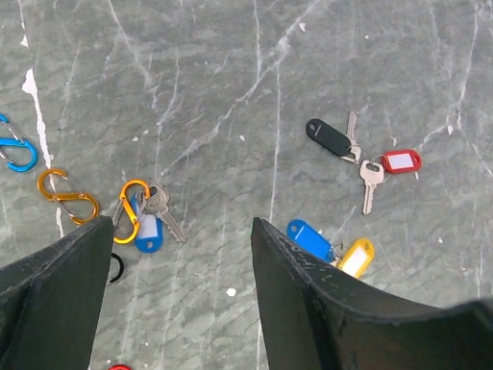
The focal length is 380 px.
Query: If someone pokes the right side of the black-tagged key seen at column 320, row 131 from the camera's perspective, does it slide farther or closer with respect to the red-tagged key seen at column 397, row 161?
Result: farther
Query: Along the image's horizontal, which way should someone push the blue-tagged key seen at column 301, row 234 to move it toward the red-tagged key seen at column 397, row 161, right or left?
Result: right
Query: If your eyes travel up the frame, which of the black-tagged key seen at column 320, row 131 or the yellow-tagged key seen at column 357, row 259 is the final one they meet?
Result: the black-tagged key
